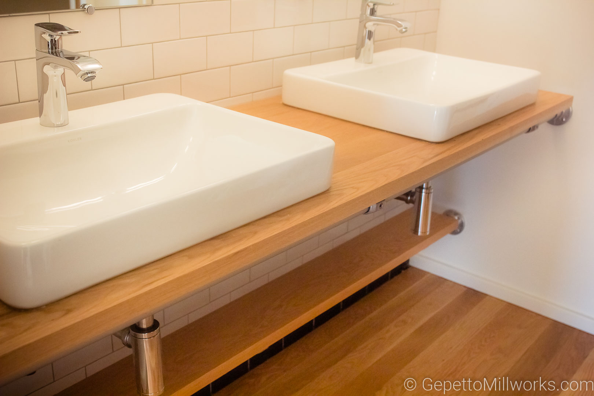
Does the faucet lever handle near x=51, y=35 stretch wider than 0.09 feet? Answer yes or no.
Yes
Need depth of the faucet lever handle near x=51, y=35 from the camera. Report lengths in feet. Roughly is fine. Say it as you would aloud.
Five feet
